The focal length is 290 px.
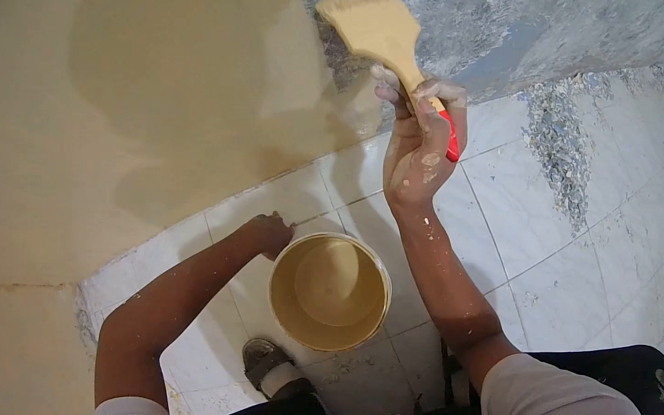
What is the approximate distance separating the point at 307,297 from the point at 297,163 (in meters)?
0.29

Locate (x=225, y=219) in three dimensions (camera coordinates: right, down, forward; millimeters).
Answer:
(-255, 26, 642)

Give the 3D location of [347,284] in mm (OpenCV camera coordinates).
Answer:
(29, 151, 543)

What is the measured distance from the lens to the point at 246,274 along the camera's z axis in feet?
1.99

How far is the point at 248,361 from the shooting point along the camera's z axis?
55.9cm

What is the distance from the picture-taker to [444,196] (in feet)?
1.93

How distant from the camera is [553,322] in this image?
494mm

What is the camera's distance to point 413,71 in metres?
0.22

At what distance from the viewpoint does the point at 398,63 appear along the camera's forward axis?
21.9cm

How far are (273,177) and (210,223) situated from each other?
19.2 centimetres

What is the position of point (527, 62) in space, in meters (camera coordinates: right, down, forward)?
(0.410, -0.325, 0.449)

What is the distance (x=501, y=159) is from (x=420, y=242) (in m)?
0.45

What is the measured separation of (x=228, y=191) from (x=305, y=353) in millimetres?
404

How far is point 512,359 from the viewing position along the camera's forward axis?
9.03 inches

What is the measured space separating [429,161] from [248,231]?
0.31m

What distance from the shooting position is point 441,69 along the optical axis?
1.374ft

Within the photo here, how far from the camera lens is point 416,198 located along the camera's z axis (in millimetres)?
245
